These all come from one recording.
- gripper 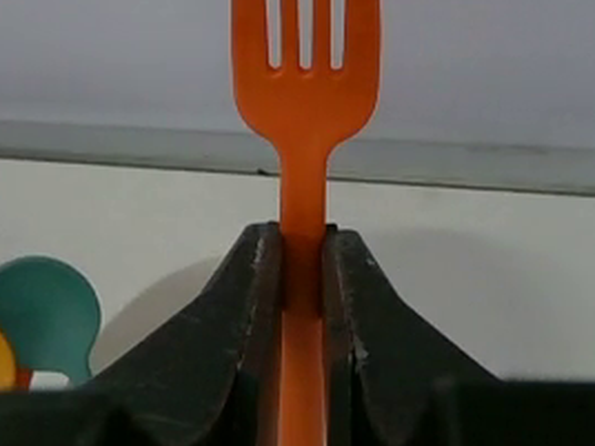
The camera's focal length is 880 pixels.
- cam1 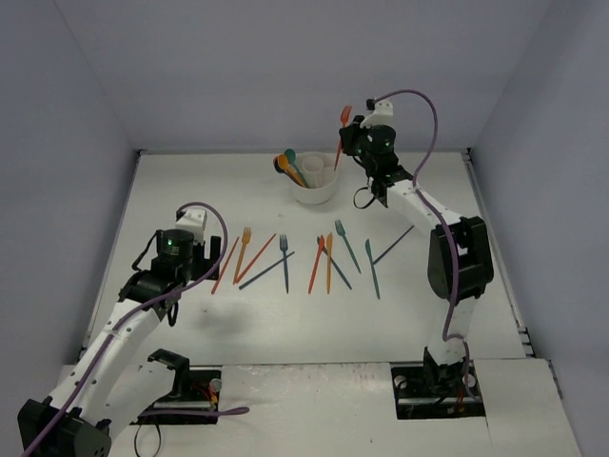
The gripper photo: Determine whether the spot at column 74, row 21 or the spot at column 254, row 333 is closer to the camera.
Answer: The spot at column 254, row 333.
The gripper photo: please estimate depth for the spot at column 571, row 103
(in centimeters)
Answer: 42 centimeters.
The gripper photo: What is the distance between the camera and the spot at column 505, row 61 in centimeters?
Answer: 41 centimeters.
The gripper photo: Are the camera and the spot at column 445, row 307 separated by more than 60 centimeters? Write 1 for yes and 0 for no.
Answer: 0
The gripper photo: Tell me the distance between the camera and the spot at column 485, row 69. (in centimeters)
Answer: 42 centimeters.
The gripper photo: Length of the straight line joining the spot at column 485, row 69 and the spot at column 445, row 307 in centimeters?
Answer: 11 centimeters.
